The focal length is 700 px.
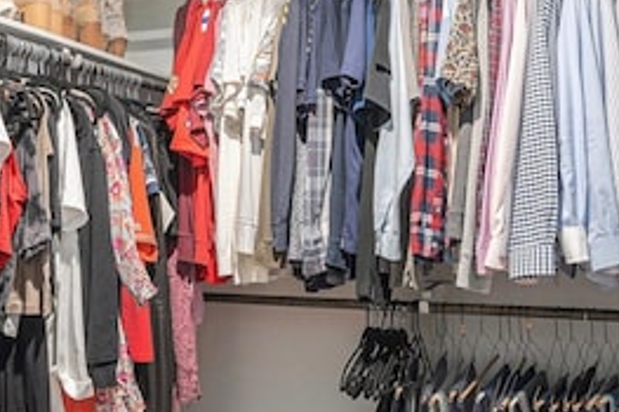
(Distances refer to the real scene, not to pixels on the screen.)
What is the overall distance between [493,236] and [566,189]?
191mm

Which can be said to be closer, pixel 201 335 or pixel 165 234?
pixel 165 234

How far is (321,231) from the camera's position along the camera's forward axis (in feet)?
6.24

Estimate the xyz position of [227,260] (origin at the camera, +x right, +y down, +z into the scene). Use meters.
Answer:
(-0.25, 0.16, 2.01)

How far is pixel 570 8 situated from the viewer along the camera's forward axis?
176 cm

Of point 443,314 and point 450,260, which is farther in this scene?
point 443,314

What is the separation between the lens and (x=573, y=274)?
1756mm

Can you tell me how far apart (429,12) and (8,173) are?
3.70 feet

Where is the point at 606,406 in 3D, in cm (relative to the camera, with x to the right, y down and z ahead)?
(75, 52, 186)

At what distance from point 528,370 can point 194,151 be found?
120 cm

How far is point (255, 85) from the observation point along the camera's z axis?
202 centimetres

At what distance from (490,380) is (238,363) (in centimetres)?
95

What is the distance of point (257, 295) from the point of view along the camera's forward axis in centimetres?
250

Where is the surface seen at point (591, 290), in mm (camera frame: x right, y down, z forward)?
(839, 261, 2192)

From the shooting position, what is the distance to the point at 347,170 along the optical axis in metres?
1.89

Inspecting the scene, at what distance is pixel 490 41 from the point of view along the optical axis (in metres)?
1.84

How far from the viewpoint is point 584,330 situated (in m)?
2.20

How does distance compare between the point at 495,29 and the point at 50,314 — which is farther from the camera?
the point at 495,29

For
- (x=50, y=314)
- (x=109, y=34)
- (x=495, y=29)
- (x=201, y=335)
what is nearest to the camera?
(x=50, y=314)

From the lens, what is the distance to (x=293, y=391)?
99.0 inches

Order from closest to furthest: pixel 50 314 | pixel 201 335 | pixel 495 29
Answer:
pixel 50 314 < pixel 495 29 < pixel 201 335

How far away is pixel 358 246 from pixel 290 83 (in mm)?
487

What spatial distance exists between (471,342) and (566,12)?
106 cm
